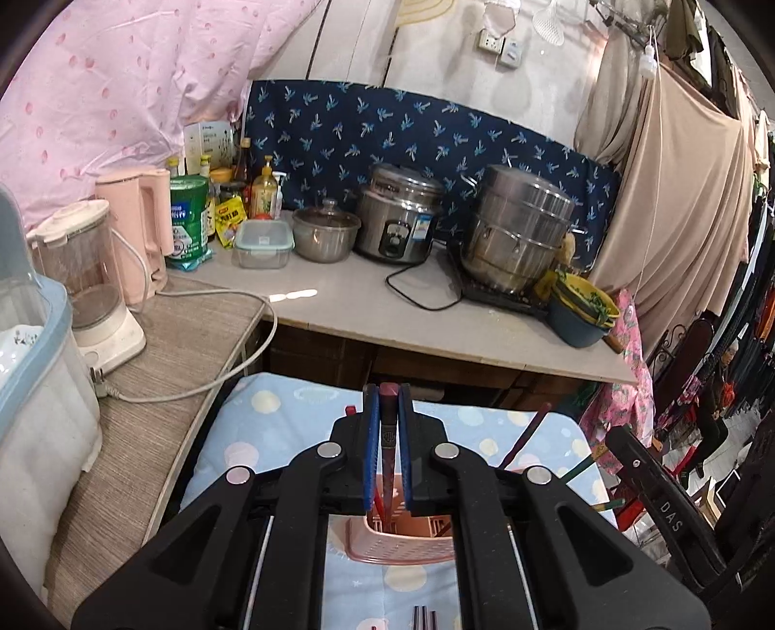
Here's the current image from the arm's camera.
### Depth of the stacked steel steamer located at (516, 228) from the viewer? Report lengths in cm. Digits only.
67.5

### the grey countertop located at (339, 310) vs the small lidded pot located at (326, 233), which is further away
small lidded pot

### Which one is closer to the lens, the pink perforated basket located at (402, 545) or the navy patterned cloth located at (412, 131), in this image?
pink perforated basket

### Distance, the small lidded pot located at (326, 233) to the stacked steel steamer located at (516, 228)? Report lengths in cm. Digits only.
47.8

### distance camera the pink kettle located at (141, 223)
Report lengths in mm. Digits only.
363

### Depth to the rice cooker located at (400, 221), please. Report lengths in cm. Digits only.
75.8

